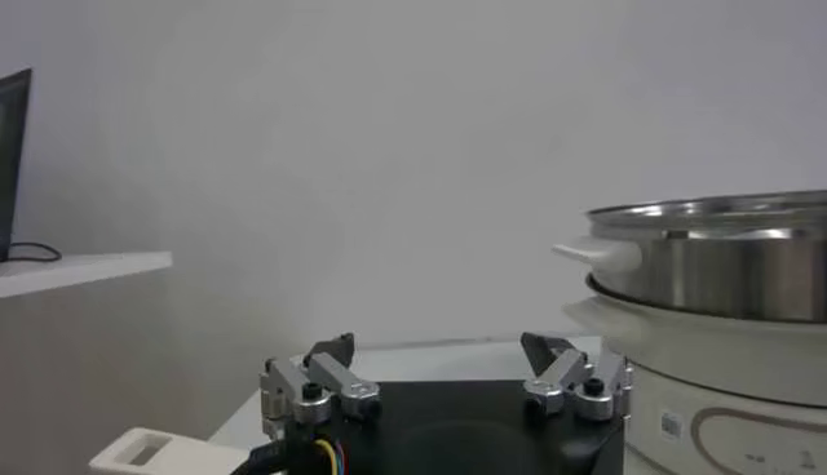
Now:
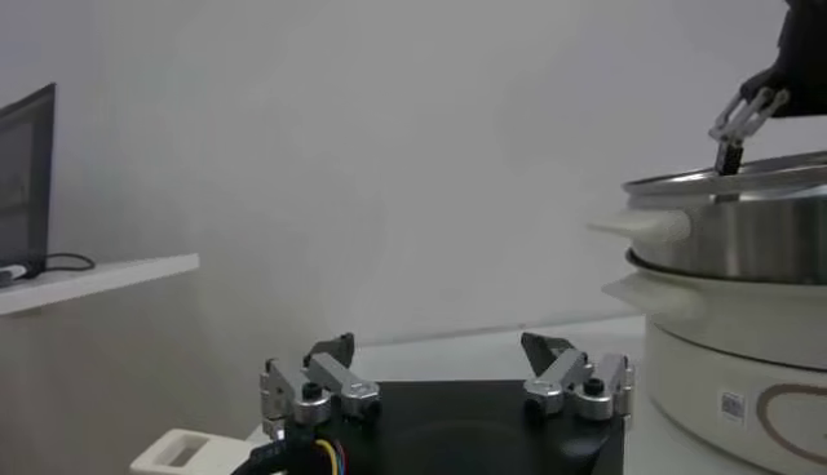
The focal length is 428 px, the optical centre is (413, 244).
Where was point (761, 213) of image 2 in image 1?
[705, 251]
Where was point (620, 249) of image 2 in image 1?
[581, 274]
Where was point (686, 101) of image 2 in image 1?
[653, 136]
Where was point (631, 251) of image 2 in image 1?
[590, 276]
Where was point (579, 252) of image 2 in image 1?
[547, 272]
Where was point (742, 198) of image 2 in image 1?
[690, 235]
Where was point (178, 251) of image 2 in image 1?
[150, 247]
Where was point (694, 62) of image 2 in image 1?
[662, 100]
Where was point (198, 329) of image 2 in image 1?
[165, 327]
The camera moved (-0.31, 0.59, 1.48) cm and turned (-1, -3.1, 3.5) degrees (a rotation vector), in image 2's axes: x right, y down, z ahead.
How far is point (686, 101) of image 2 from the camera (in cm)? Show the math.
In image 1: (653, 136)
Lens distortion: small
Corrected for the turn = (653, 136) rotated by (1, 3.1, -3.5) degrees = (678, 109)
Shift in x = 678 - 686 = -8 px, too small to triangulate
Estimated depth: about 62.2 cm
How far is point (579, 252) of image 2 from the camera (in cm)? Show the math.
In image 1: (547, 272)
Lens distortion: small
Corrected for the turn = (547, 272) rotated by (1, 3.1, -3.5) degrees = (574, 256)
Shift in x = 574 - 579 = -5 px, too small to triangulate
Estimated depth: about 67.4 cm
